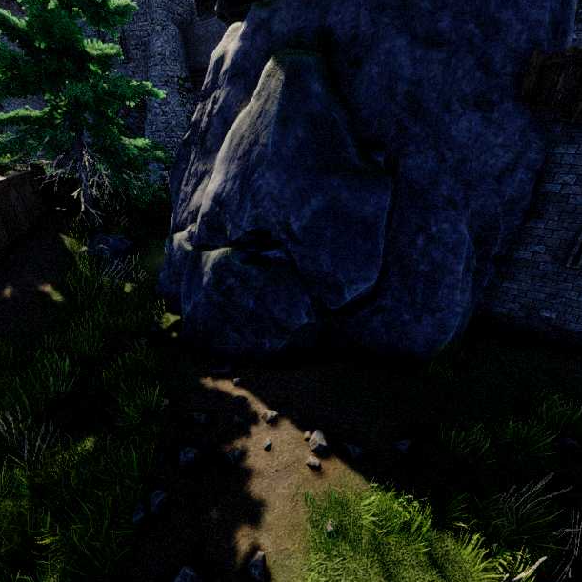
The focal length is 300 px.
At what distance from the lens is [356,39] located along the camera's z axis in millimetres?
6637

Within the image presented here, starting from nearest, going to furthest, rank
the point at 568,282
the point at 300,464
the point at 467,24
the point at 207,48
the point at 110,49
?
the point at 300,464, the point at 467,24, the point at 568,282, the point at 110,49, the point at 207,48

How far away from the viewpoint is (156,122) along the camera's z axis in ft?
71.3

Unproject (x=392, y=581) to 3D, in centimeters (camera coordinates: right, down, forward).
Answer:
(109, 312, 335)

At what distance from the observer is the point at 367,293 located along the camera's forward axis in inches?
247

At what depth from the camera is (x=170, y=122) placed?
21.6 m

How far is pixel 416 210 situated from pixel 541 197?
2.79m

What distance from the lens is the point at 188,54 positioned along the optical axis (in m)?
21.9

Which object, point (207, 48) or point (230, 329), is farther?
point (207, 48)

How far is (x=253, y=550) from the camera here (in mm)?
3564

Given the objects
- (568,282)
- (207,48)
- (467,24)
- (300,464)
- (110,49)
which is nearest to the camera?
(300,464)

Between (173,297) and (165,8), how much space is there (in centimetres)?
2260

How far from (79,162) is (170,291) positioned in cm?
540

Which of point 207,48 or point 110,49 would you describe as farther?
point 207,48

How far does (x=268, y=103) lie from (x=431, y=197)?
3.88 m

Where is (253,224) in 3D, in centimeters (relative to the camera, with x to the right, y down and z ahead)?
(-75, -135, 611)

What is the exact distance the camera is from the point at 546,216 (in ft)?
22.0

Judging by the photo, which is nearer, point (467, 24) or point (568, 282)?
point (467, 24)

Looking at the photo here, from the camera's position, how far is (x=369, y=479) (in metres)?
4.31

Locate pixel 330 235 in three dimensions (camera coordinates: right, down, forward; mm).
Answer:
(772, -1105, 6054)

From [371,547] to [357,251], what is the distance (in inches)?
178

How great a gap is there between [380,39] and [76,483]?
31.3 ft

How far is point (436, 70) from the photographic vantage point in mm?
6067
